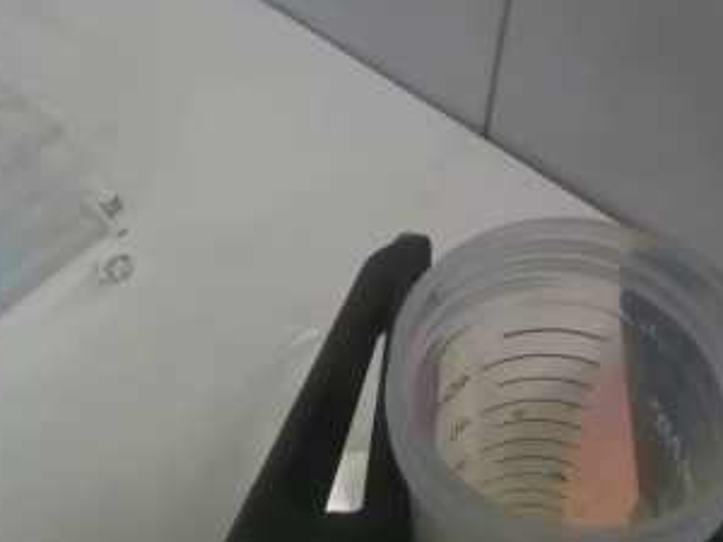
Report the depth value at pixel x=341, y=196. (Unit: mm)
428 mm
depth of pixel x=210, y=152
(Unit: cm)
44.6 cm
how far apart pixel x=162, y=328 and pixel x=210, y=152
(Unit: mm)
112 mm
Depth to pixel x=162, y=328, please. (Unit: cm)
38.3 cm
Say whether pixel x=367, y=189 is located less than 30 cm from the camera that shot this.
no
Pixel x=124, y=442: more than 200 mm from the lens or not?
yes
